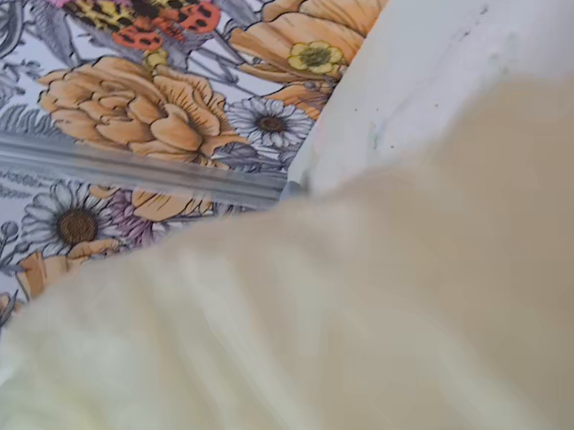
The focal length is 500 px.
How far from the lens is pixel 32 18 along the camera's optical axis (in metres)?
0.602

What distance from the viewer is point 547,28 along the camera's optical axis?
0.773ft

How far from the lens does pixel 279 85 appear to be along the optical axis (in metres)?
0.653

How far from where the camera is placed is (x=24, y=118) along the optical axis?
804mm

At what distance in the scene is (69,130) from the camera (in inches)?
32.58

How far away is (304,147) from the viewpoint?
2.529ft

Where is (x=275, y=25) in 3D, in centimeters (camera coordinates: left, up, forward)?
(0.6, 18.7, 55.4)

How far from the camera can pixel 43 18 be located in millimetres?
600

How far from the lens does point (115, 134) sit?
0.819 meters

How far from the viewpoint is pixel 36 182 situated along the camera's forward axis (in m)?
0.866
